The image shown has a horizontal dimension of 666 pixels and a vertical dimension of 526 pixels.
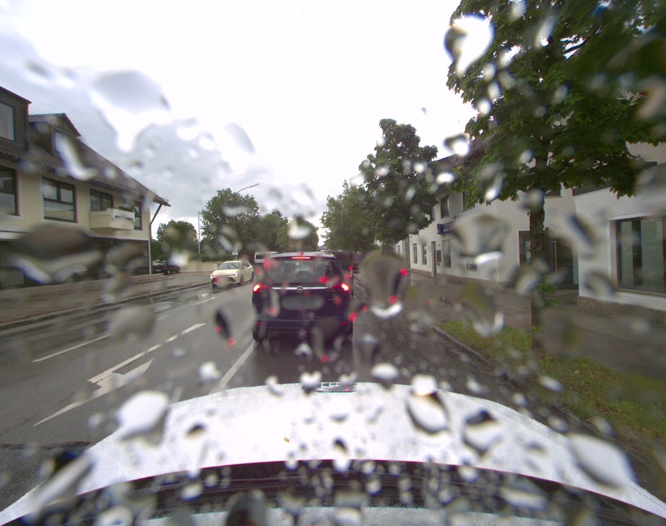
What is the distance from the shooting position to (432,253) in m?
22.7

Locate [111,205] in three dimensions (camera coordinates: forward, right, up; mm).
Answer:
(22019, -14825, 3819)

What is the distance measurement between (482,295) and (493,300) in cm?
128

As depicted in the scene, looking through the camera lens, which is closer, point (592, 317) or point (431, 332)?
point (431, 332)

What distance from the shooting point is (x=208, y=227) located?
43723 mm

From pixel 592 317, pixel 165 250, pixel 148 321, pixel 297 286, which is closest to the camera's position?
pixel 297 286

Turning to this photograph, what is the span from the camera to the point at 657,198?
6.61 meters

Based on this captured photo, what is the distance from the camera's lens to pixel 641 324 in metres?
6.79

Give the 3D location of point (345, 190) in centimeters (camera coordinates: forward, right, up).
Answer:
(4548, 163, 973)

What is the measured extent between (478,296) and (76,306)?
1410 cm

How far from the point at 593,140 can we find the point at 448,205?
16156mm

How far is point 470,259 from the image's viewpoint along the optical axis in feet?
55.3

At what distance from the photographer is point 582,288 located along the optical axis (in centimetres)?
878

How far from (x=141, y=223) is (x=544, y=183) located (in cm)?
2731

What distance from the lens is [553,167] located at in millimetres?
4938

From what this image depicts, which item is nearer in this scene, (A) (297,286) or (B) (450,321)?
(A) (297,286)

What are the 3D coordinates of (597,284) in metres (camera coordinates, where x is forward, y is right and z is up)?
(8.30, 6.37, -0.50)

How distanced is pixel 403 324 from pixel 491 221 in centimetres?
829

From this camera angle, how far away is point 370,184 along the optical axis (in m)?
16.3

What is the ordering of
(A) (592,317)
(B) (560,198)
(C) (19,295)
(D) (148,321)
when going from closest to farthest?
1. (A) (592,317)
2. (D) (148,321)
3. (B) (560,198)
4. (C) (19,295)

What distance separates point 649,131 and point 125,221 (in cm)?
2447

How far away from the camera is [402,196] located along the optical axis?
16176mm
